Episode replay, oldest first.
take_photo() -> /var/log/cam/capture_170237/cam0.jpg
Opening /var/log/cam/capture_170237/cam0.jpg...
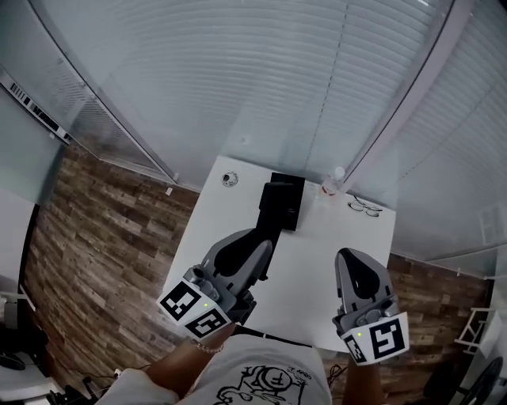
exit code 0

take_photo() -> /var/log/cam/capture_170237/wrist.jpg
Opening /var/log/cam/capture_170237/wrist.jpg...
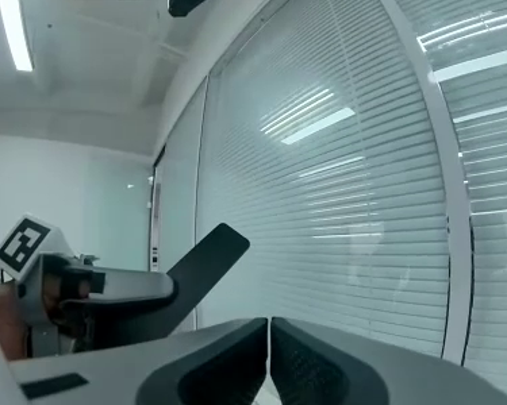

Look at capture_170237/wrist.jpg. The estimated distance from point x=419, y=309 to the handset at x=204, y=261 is 38 cm.
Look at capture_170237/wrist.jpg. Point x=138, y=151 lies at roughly 302 cm from the camera.
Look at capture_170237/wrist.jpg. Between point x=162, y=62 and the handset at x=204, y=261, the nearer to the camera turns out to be the handset at x=204, y=261.
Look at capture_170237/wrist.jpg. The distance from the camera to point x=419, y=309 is 27 cm.
